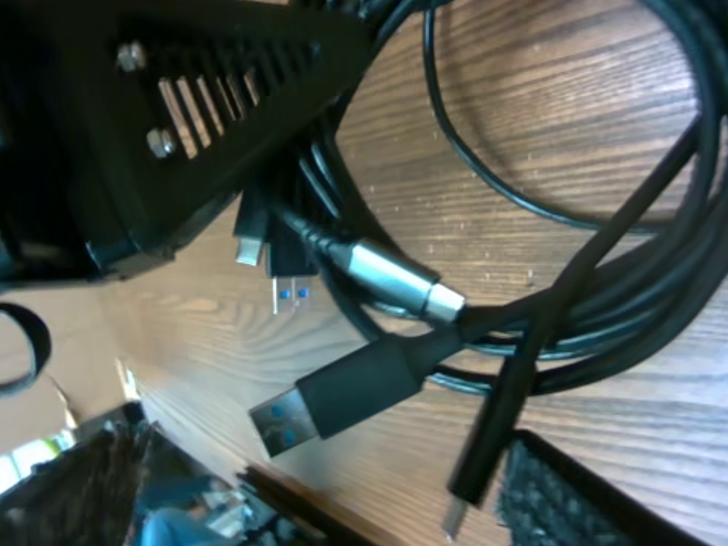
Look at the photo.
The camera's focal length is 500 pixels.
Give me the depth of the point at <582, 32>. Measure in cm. 18 cm
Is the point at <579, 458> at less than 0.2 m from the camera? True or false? false
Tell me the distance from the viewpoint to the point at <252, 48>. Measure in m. 0.12 m
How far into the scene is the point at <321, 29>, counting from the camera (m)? 0.13 m
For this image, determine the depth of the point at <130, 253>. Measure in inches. 4 in
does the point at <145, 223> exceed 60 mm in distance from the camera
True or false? true
